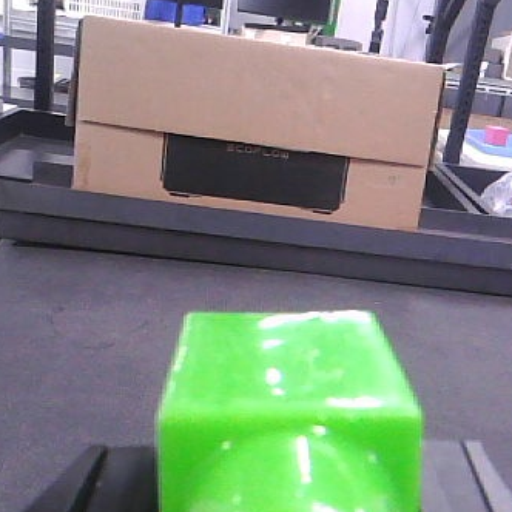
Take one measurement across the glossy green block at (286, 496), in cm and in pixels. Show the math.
Real size: about 3.0 cm
Edge pixels: (161, 498), (418, 495)
Size in pixels = sqrt((418 - 161)^2 + (498 - 495)^2) = 257 px
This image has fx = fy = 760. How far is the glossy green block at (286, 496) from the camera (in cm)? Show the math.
Depth = focal length * real size / size in pixels = 760 * 3.0 / 257 = 8.9 cm
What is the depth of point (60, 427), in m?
0.612
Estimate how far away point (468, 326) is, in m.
0.915
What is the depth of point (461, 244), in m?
0.984
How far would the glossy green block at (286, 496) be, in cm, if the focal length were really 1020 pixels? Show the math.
Depth = focal length * real size / size in pixels = 1020 * 3.0 / 257 = 11.9 cm
